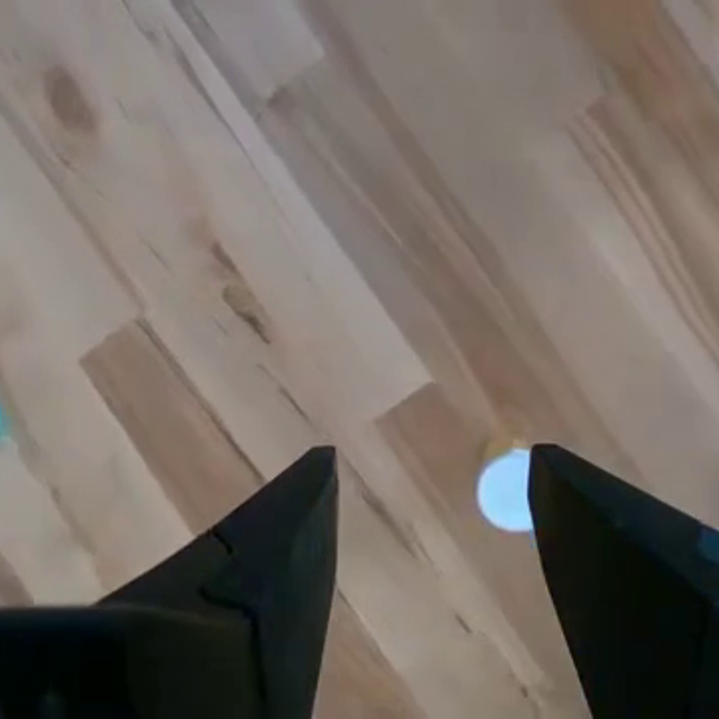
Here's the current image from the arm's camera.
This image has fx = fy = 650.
[request] Fingertips to the white-capped bottle near x=506, y=496: how far?
[reply] ~11.7 centimetres
